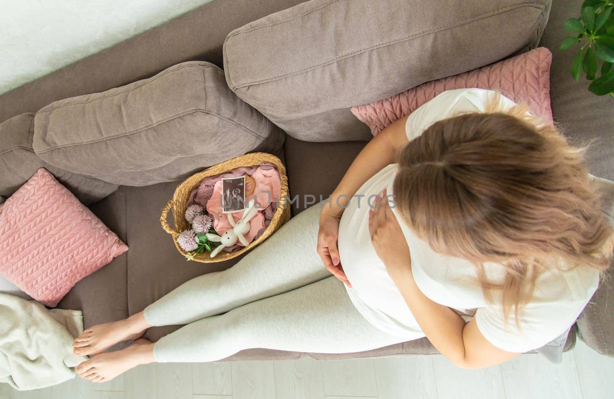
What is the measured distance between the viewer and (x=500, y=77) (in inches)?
35.9

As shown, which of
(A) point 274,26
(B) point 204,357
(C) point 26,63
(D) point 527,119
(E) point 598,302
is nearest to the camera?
(D) point 527,119

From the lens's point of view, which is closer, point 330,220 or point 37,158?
point 330,220

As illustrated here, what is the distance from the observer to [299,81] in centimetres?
100

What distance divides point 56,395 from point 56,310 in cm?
82

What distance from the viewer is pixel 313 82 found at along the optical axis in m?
1.00

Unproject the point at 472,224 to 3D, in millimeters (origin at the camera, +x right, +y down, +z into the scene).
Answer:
(241, 36, 542)

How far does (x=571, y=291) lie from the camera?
610 mm

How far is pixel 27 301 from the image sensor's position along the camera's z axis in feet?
5.00

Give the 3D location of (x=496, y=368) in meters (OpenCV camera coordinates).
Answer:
(0.74, 0.66, 1.46)

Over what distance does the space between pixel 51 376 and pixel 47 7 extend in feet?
4.60

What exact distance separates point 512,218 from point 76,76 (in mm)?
1648

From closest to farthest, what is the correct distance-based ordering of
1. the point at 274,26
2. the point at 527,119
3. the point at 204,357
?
the point at 527,119
the point at 274,26
the point at 204,357

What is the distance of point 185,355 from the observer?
4.23 ft

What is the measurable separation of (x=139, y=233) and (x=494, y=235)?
1.43 metres

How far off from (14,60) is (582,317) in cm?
214

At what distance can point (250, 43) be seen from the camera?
1017 mm

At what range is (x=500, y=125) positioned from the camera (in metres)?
0.55

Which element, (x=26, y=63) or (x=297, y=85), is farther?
(x=26, y=63)

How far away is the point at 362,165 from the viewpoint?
100 cm

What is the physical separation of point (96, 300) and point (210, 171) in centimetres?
76

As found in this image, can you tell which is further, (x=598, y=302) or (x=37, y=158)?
(x=37, y=158)

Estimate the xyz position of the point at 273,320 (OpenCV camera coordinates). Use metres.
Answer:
(-0.10, 0.36, 1.12)
